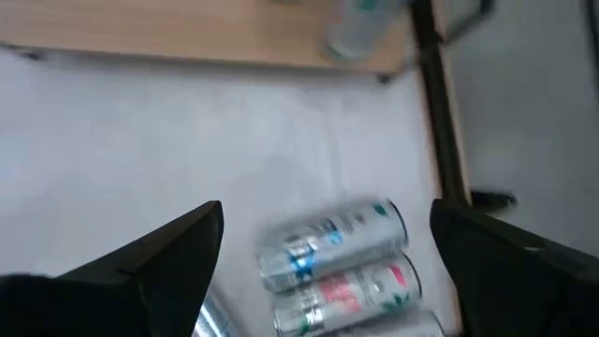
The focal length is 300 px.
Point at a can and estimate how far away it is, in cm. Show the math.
Position in the image: (357, 237)
Edges: (259, 265), (402, 221)
Size in pixels = sqrt((402 - 259)^2 + (265 - 221)^2) = 150 px
True size: about 15.7 cm
Distance from the camera = focal length * true size / size in pixels = 300 * 15.7 / 150 = 31.4 cm
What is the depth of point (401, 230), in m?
0.319
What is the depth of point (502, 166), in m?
1.226
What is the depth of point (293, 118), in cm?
36.3
